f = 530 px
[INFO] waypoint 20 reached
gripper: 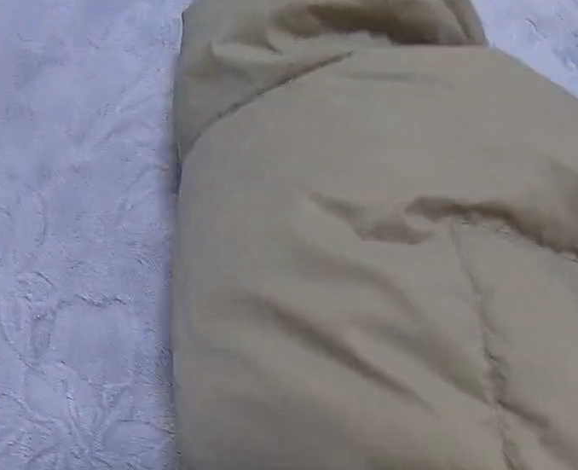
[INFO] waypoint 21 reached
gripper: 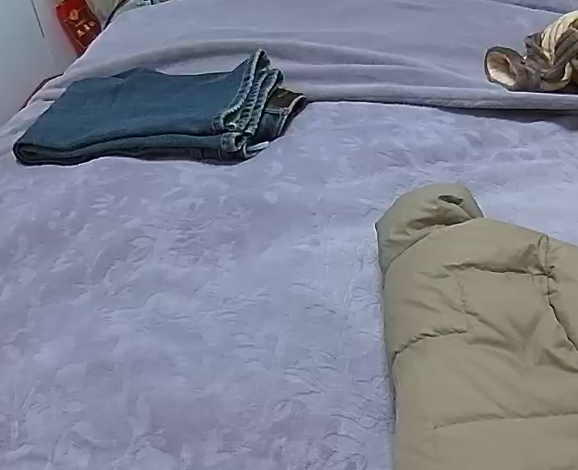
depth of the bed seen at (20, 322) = 51.2 centimetres.
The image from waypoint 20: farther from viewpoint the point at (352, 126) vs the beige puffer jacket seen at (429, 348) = The point at (352, 126).
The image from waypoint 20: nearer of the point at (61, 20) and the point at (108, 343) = The point at (108, 343).
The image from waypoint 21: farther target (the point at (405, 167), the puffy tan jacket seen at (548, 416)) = The point at (405, 167).
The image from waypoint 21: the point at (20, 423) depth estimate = 41.9 centimetres.
